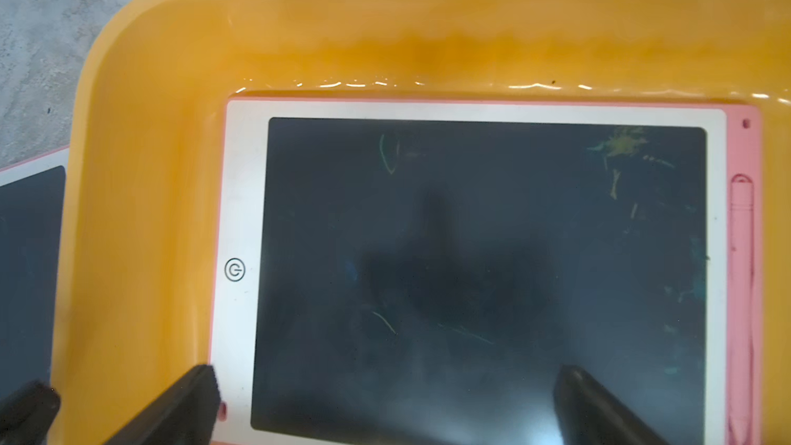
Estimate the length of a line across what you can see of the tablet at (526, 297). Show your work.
True size ≈ 27.5 cm
Opposite edges: (214, 293), (751, 301)
Size in pixels = √((751 − 214)² + (301 − 293)²) = 537 px
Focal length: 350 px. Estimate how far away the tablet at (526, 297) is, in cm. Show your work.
Distance = focal length × true size / size in pixels = 350 × 27.5 / 537 = 17.9 cm
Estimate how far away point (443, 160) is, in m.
0.19
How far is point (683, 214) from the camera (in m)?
0.17
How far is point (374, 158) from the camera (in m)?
0.19
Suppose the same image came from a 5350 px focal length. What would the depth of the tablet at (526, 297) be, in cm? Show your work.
Distance = focal length × true size / size in pixels = 5350 × 27.5 / 537 = 274.0 cm
